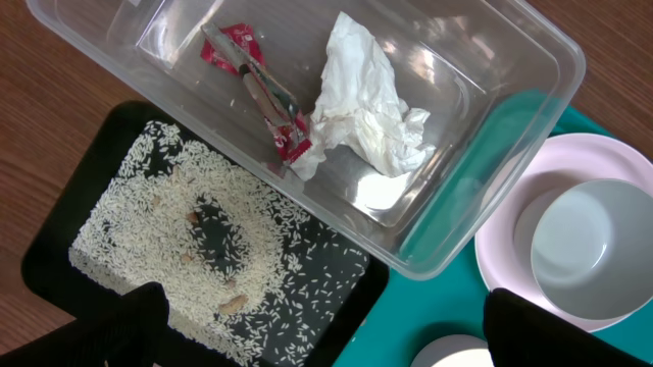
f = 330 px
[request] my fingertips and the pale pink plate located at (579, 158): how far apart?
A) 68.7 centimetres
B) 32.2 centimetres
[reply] B
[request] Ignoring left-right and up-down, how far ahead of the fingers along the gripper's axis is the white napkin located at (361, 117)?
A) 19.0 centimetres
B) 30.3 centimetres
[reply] A
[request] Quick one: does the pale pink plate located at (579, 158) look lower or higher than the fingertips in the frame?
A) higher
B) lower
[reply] A
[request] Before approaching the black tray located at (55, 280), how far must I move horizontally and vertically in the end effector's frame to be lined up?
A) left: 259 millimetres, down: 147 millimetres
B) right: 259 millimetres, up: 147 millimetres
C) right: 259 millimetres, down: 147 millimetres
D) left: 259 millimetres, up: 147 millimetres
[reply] A
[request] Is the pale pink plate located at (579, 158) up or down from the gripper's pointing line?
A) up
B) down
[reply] B
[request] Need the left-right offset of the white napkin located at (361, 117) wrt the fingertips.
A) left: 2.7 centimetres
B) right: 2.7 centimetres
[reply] B
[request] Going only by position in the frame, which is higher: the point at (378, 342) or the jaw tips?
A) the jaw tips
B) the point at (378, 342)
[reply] A
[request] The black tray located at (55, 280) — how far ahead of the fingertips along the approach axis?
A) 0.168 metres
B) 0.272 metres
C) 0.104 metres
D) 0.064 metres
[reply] A
